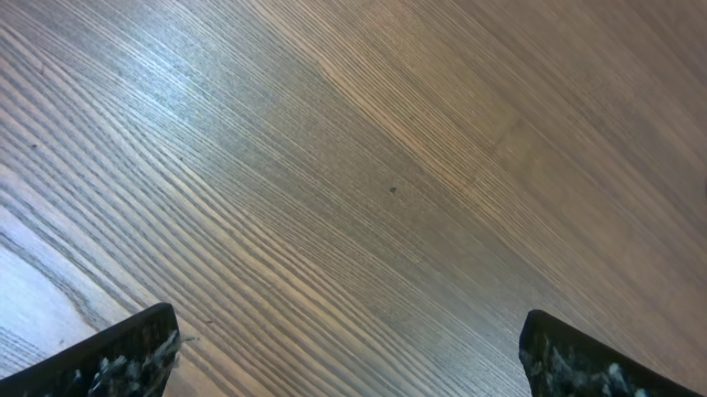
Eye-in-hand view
depth check: the spot at pixel (243, 206) vs the spot at pixel (657, 160), which is farther
Answer: It would be the spot at pixel (657, 160).
Measure the spot at pixel (561, 120) to the spot at pixel (677, 215), straight line. Answer in inches.
Answer: approx 6.6 inches
Is it more than 20 inches from the camera to the spot at pixel (438, 120)? (Y/N)
Answer: N
What depth would a depth sensor at the camera report for the spot at pixel (23, 92), in inches?
Answer: Depth: 9.3 inches.
Which is more close to camera, the spot at pixel (677, 215) or the spot at pixel (491, 205)?
Answer: The nearer one is the spot at pixel (491, 205).
I'd like the distance from the camera to the spot at pixel (561, 120). Answer in inches.
Answer: About 13.4 inches from the camera.
